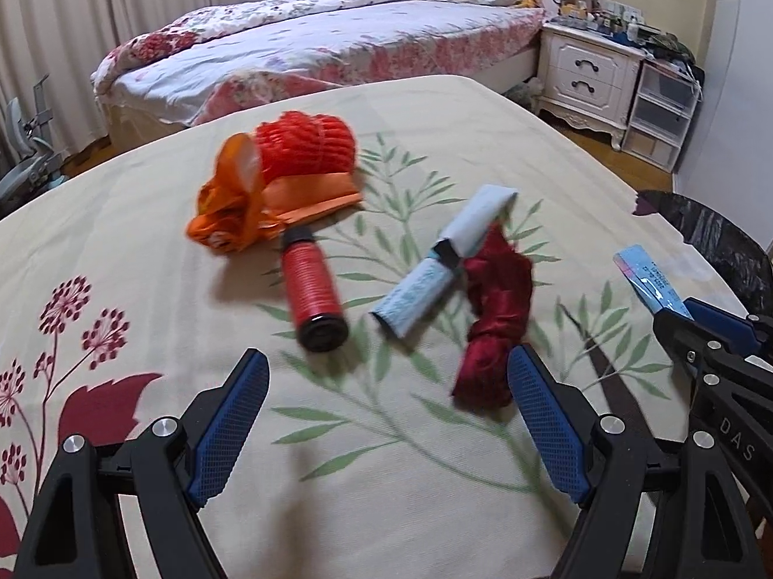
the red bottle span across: 2cm
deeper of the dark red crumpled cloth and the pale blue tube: the pale blue tube
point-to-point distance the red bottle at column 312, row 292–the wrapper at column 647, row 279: 18cm
